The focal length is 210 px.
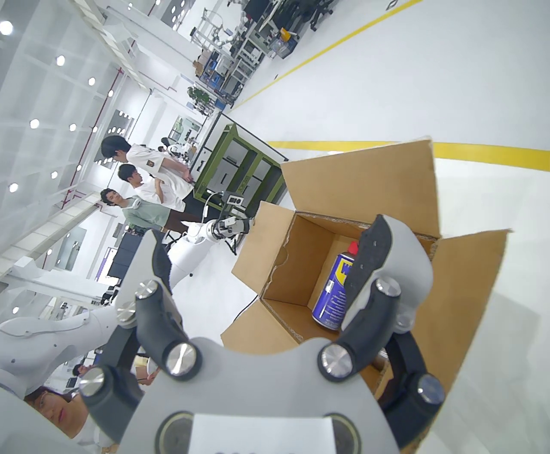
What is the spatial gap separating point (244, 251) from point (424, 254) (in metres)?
0.52

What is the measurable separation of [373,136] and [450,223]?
1300mm

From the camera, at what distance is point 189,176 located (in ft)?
6.01

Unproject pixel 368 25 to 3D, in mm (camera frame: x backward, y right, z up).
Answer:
(-2005, 1078, 2045)

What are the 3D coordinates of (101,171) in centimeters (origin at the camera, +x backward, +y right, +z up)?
(-612.4, -509.3, 143.8)

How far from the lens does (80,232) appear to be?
219.53 inches

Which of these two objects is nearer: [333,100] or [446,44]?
[446,44]

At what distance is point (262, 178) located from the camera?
6.784 ft

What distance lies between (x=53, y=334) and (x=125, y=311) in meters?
0.51

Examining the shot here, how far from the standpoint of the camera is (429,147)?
0.19m

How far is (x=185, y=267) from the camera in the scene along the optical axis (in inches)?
26.08

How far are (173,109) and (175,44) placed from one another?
1790 mm

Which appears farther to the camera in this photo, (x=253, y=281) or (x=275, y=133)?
(x=275, y=133)

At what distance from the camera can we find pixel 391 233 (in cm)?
8.2

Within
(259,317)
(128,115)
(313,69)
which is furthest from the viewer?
(128,115)

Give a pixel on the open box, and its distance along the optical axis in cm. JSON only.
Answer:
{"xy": [365, 176], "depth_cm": 27.3}

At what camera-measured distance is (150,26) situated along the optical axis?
14.850 feet

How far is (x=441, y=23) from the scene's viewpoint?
4.087ft
